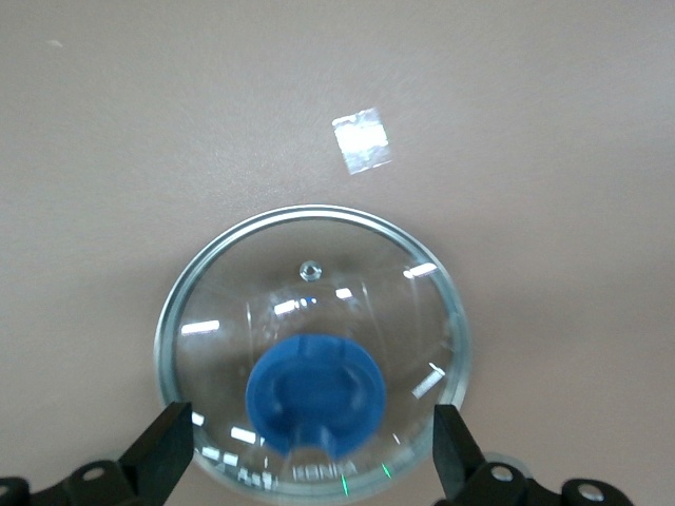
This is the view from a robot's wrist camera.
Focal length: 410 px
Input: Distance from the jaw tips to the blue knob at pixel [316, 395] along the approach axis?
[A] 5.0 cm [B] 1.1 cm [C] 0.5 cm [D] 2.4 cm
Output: D
